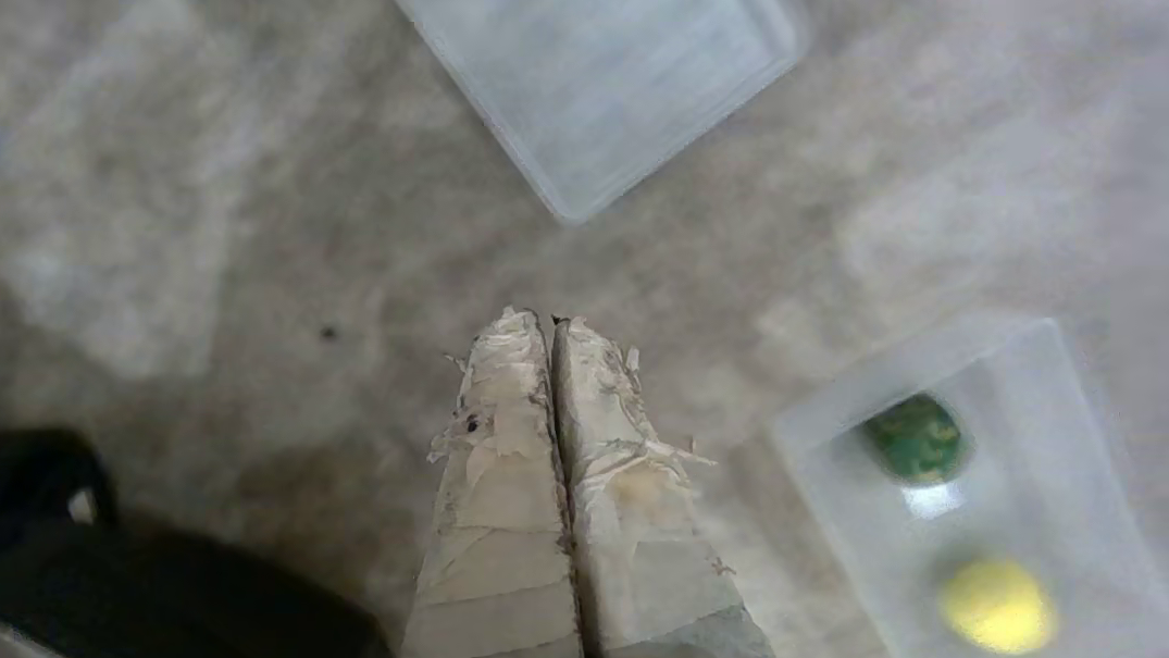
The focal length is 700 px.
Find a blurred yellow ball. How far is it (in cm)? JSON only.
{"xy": [997, 606], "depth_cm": 50.3}
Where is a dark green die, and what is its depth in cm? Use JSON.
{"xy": [915, 438], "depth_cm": 45.4}
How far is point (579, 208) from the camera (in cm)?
45.6
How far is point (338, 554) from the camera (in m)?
0.534
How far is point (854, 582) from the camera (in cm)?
51.5
